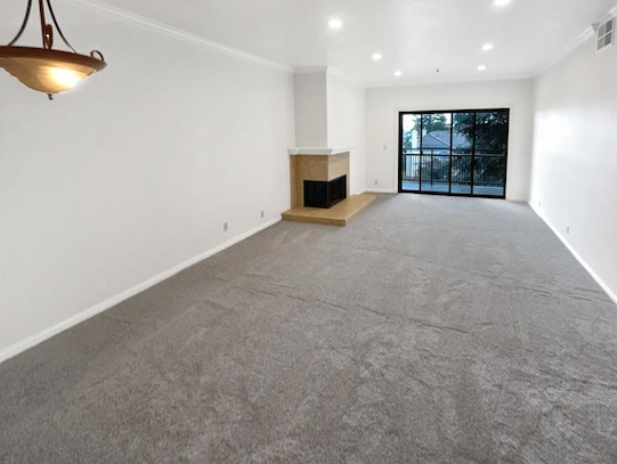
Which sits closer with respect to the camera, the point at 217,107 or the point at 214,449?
the point at 214,449

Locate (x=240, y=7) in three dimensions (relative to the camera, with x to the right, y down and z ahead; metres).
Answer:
(-0.59, -1.95, 3.27)

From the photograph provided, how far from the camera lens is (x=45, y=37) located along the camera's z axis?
180cm

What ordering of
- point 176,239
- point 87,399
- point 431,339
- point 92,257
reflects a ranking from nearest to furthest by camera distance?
point 87,399 < point 431,339 < point 92,257 < point 176,239

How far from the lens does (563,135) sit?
194 inches

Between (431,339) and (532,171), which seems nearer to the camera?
(431,339)

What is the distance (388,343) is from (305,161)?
4.52 m

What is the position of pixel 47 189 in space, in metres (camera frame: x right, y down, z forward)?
(-1.94, -0.32, 2.93)

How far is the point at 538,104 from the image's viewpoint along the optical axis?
6.78m

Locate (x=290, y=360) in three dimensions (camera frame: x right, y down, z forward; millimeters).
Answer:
(-117, 861, 2595)

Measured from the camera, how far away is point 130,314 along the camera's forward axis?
11.0 ft

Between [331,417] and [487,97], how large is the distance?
7.68 metres

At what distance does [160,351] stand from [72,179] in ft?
5.05

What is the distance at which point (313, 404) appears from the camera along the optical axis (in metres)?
2.18

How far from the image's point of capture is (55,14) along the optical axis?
285cm

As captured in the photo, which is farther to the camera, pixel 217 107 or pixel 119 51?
pixel 217 107

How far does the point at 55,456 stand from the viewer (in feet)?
6.32

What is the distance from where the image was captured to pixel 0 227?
268cm

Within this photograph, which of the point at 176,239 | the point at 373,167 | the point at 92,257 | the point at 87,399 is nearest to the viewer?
the point at 87,399

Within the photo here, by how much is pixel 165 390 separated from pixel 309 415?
2.94 ft

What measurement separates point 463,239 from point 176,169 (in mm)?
3786

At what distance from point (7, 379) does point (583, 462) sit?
3267 mm

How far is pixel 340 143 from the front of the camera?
716 cm
